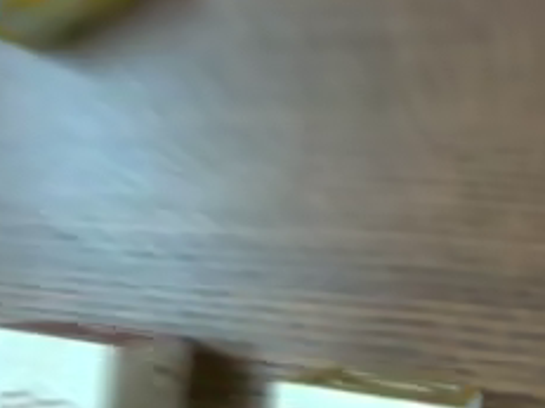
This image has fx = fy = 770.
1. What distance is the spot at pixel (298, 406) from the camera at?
In this image, the depth of the spot at pixel (298, 406) is roughly 11.5 cm.
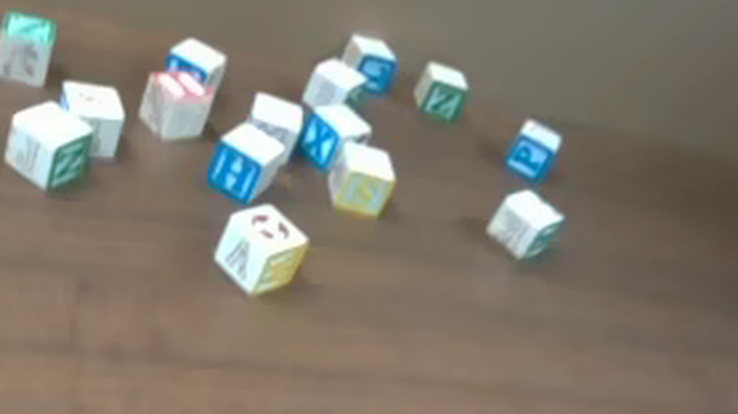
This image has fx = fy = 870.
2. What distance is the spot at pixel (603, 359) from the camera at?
In this image, the depth of the spot at pixel (603, 359) is roughly 51.0 cm.
